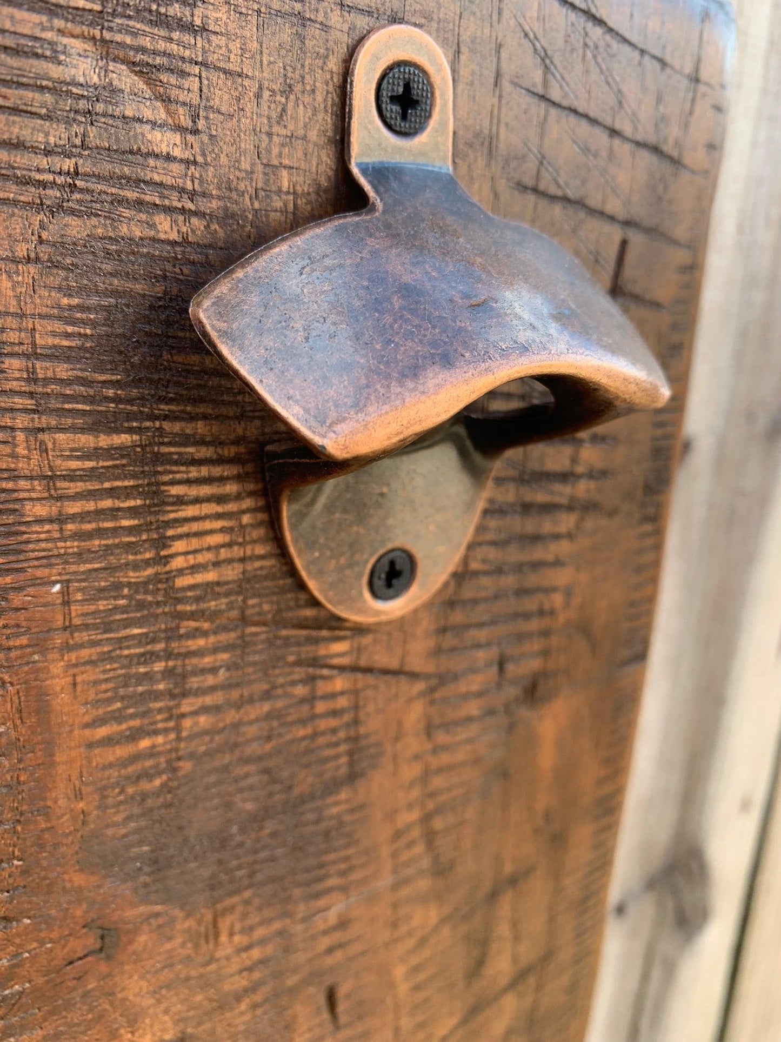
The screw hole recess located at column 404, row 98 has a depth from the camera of 177 millimeters.
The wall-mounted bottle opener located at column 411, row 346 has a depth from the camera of 156 millimeters.
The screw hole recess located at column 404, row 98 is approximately 10 millimeters in width.
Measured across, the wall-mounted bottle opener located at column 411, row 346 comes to 62 millimeters.
